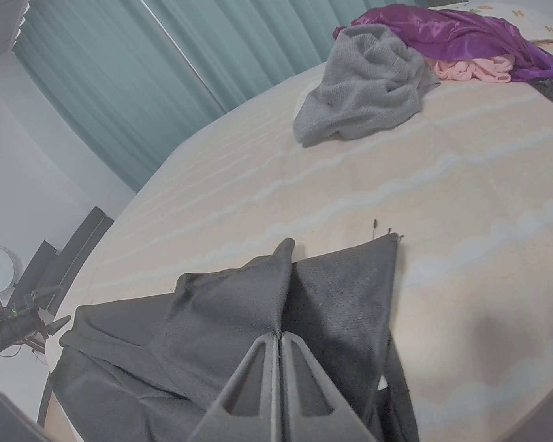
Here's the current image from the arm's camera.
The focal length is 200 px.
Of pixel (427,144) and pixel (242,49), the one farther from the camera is pixel (242,49).
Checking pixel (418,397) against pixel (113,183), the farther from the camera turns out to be pixel (113,183).
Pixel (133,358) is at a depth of 0.158 m.
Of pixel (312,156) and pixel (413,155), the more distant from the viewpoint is pixel (312,156).
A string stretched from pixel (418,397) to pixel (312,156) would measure 0.256 m.
